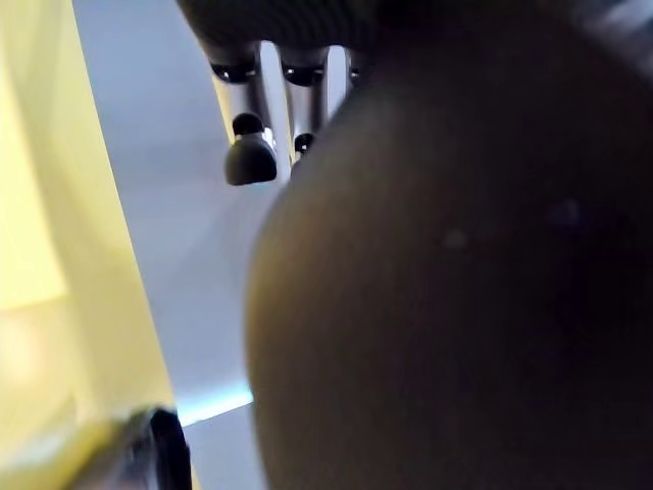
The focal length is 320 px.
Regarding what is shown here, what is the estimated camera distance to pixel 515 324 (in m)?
0.04

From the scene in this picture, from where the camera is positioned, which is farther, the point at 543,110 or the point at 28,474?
the point at 28,474

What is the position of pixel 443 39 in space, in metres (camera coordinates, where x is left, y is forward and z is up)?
(-0.017, 0.050, 0.035)

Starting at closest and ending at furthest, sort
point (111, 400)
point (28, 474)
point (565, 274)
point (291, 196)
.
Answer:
point (565, 274) → point (291, 196) → point (28, 474) → point (111, 400)

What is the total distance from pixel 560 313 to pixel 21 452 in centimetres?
14.3

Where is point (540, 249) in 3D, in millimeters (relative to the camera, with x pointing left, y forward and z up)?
(-27, 41, 2)

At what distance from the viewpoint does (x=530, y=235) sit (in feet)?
0.14

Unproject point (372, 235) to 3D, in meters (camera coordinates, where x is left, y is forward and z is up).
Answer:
(-0.006, 0.051, 0.005)

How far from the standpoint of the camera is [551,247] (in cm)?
4.1

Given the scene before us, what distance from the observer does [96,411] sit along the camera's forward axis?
5.45 inches

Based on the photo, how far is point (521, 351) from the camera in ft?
0.13

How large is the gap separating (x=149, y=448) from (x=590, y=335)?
197 mm

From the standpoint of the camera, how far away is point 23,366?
11.6 centimetres

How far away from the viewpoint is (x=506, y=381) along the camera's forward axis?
4.1 centimetres

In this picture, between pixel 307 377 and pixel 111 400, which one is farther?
pixel 111 400

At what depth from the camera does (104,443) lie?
124 mm

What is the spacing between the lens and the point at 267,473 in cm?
6.0

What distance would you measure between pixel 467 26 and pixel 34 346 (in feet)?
0.56

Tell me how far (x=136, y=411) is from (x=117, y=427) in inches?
1.43

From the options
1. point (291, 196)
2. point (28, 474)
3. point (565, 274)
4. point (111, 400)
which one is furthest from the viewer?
point (111, 400)

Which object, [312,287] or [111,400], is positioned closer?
[312,287]

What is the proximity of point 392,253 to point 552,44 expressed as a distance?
3.6 centimetres

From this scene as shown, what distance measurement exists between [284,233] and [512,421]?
47 millimetres
